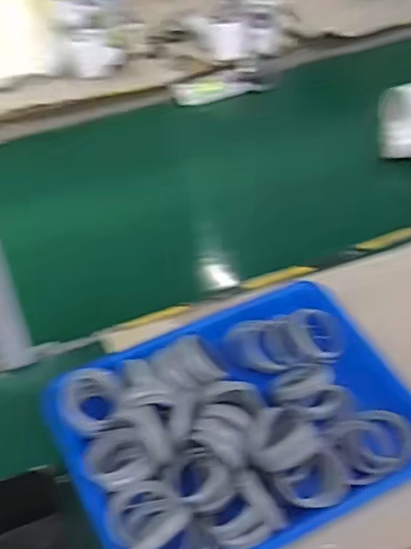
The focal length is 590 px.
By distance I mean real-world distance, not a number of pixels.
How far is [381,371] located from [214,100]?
59.2 cm

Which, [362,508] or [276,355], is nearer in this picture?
[362,508]

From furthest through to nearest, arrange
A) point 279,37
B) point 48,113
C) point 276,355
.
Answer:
point 279,37 → point 48,113 → point 276,355

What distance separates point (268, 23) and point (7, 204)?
64.5 cm

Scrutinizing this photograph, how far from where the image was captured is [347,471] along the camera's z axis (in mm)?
536

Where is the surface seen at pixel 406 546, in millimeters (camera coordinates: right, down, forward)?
(186, 251, 518)

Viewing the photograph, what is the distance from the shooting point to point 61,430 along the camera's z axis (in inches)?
21.19

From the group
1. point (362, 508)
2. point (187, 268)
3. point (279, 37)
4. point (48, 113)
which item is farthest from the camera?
point (279, 37)

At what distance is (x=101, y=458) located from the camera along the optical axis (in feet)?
1.744

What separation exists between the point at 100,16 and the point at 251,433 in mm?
970

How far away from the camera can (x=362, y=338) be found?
659 millimetres

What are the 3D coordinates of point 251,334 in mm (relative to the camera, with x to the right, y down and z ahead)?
(49, 68, 641)

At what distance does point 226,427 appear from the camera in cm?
51.7

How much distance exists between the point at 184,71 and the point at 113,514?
772 millimetres

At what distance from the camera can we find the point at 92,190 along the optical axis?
753mm

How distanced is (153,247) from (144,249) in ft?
0.038

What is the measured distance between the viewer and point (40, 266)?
0.755 meters

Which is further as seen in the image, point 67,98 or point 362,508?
point 67,98

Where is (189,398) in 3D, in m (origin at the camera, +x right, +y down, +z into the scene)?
(-0.015, 0.119, 0.545)

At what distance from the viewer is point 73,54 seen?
42.28 inches

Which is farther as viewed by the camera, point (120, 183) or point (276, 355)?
point (120, 183)

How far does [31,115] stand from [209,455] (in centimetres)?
71.8

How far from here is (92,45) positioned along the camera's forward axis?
42.31 inches
